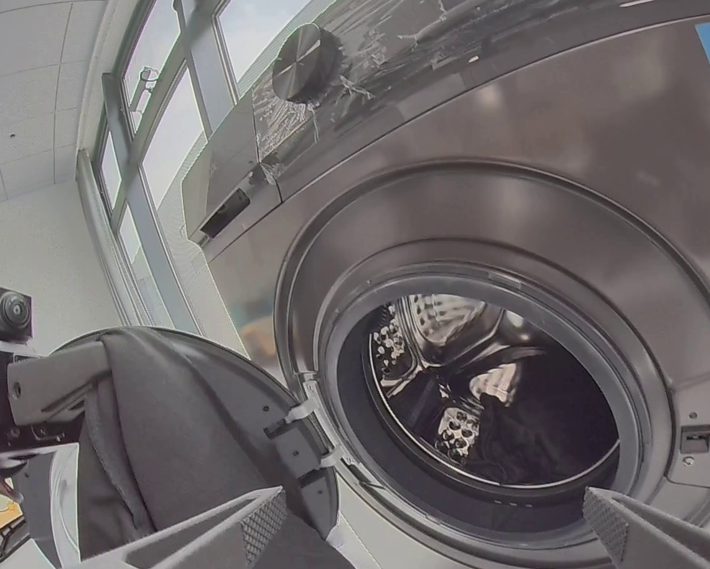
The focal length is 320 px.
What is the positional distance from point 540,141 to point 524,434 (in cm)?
37.7

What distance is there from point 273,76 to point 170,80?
2.071 metres

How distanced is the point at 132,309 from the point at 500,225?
3828mm

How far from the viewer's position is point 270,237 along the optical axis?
32.5cm

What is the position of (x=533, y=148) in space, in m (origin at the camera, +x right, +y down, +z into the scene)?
(0.093, -0.077, 0.153)

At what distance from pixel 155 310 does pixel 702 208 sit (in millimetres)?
3548

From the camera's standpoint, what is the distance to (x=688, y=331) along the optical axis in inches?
4.69

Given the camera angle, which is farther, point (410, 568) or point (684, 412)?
point (410, 568)

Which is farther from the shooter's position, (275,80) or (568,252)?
(275,80)

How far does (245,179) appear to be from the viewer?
30.7cm

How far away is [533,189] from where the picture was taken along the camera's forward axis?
0.160 m

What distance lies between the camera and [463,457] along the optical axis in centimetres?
40.8

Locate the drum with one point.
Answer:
(501, 397)

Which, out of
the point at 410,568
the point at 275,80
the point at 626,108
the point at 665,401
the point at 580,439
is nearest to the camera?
the point at 626,108

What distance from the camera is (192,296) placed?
2.298 meters

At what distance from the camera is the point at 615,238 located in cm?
13.8

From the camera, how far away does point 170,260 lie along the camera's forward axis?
7.955ft

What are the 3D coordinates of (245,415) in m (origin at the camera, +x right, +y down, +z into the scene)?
(-0.129, 0.144, 0.350)
